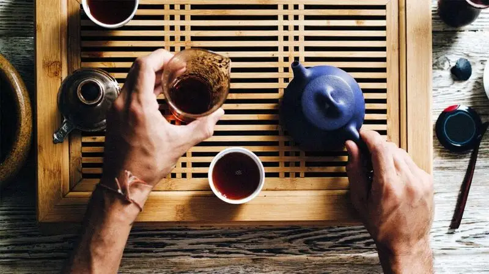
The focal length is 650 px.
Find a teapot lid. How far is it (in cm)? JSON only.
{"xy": [330, 99], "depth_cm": 69.6}
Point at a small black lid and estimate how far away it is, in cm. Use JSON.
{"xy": [458, 128], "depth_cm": 85.1}
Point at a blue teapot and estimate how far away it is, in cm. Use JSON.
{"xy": [323, 108], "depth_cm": 70.5}
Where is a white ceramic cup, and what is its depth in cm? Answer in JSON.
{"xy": [258, 165], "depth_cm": 73.4}
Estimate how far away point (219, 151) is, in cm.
75.8
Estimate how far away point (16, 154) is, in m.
0.771
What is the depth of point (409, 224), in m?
0.758
